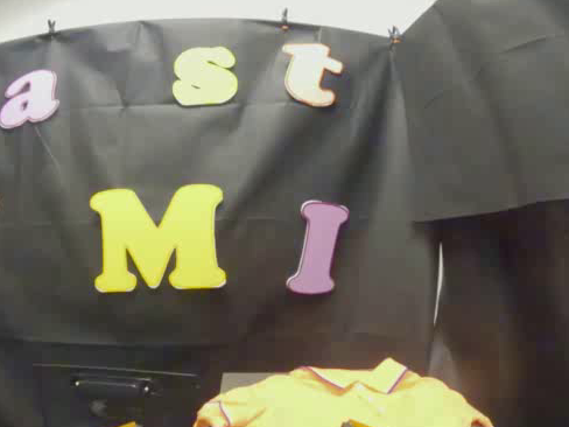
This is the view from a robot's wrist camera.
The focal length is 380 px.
Measured from the camera, the farther of pixel [505, 50] and pixel [154, 85] is pixel [154, 85].
The camera sees the yellow shirt @ [337, 411] at a depth of 46.5 centimetres.
From the viewpoint of this photo, pixel [208, 32] is 110.2 centimetres away.
